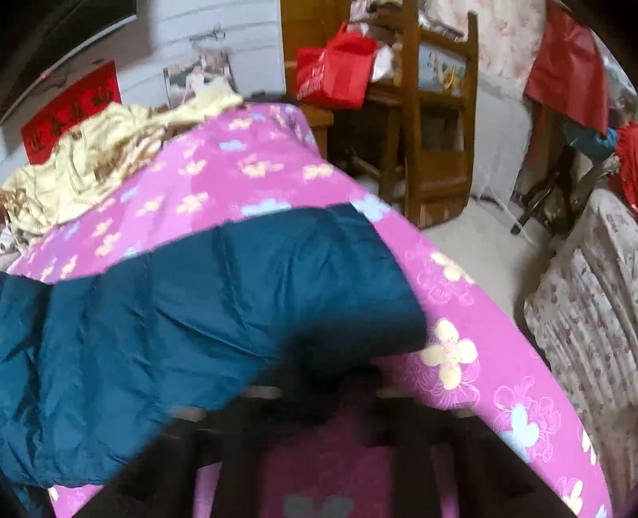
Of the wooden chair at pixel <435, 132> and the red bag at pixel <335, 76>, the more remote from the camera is the wooden chair.
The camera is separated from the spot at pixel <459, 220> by 93.7 cm.
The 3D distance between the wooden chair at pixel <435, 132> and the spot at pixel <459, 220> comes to 40.6 cm.
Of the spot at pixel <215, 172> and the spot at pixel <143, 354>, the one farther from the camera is the spot at pixel <215, 172>.
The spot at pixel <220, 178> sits 27.6 cm from the camera.
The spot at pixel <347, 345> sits 11.8 cm from the camera.
